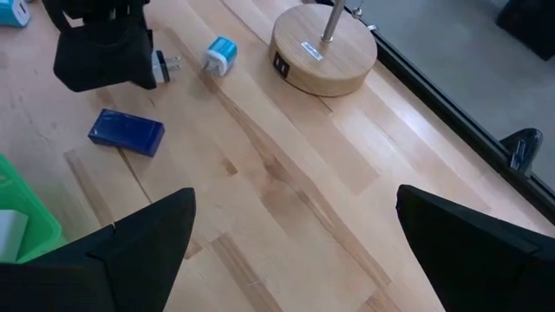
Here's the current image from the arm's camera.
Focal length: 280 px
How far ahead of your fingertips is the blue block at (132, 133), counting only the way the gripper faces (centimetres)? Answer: Around 17 centimetres
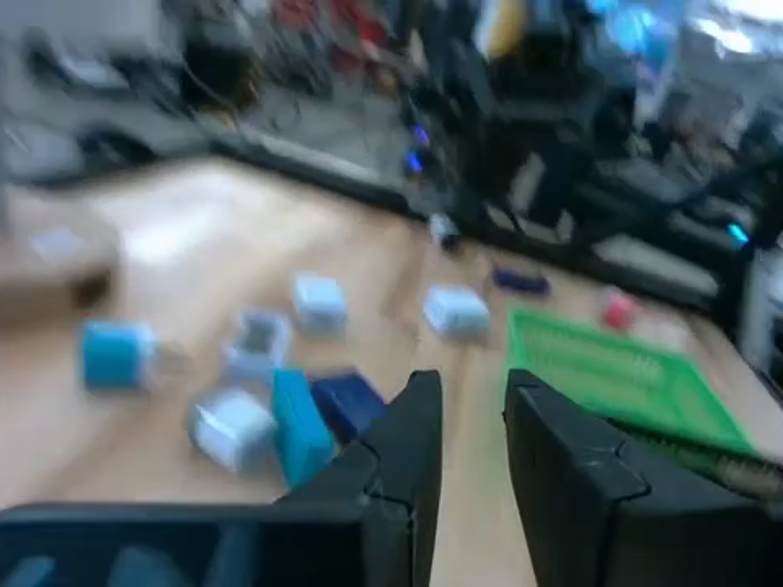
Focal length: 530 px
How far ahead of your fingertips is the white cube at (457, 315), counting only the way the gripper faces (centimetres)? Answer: Around 32 centimetres
